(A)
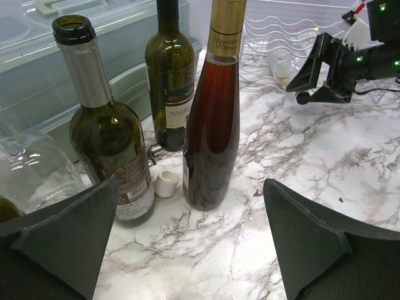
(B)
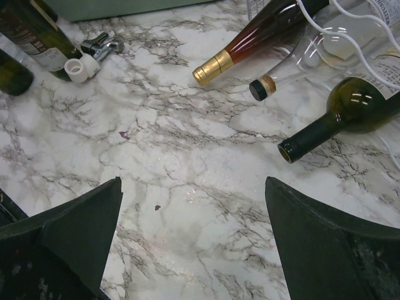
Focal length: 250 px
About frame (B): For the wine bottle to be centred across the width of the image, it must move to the right.
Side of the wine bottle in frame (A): left.
